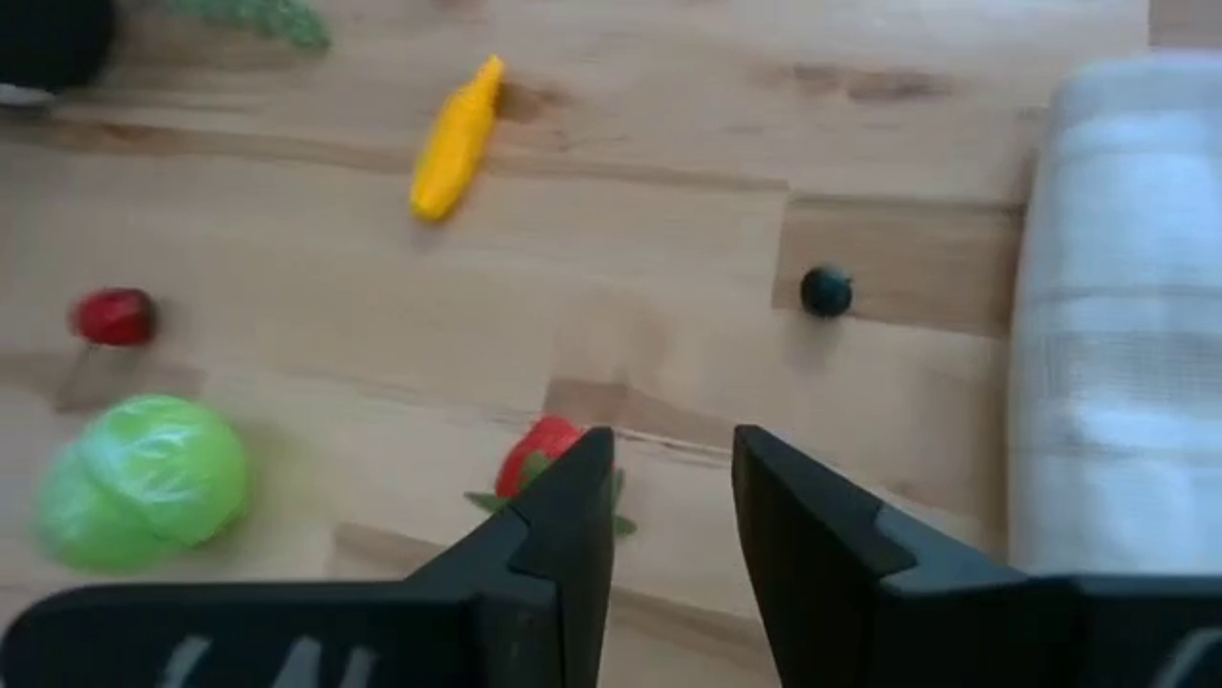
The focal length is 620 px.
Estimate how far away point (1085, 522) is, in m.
0.137
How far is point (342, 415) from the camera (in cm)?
20.2
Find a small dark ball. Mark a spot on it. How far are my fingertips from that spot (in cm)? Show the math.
Where the fingertips would meet: at (683, 450), depth ≈ 10.9 cm
Small dark ball: at (825, 283), depth ≈ 17.7 cm
Forward = object depth - fingertip depth = 17.7 - 10.9 = 6.8 cm
Right of the fingertips ≈ 4.7 cm
Down from the fingertips ≈ -3.6 cm
Distance = √(forward² + right² + down²) = √(6.8² + 4.7² + (-3.6)²) = 9.0 cm
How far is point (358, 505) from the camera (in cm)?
19.3
